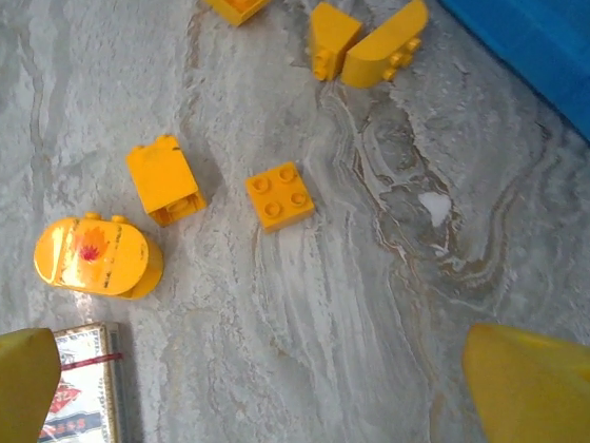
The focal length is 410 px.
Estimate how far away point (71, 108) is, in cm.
28.5
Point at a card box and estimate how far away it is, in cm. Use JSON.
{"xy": [82, 390], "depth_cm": 21.0}
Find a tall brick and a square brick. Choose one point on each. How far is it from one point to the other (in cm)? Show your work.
Tall brick: at (163, 179), depth ≈ 23.1 cm
Square brick: at (279, 195), depth ≈ 23.8 cm
Difference across the image ≈ 6.6 cm
Depth difference = 23.8 − 23.1 = 0.7 cm
Distance = √(difference across the image² + depth difference²) = √(6.6² + 0.7²) = 6.6 cm
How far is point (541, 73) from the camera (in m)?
0.240
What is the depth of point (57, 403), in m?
0.207
